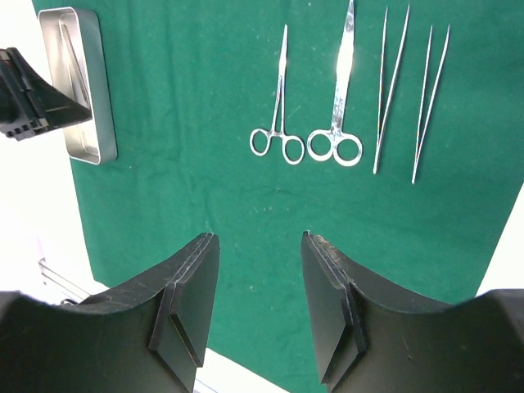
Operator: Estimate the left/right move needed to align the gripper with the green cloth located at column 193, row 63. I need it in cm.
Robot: left by 7.1
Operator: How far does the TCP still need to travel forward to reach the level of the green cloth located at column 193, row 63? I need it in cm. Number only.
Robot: 25.8
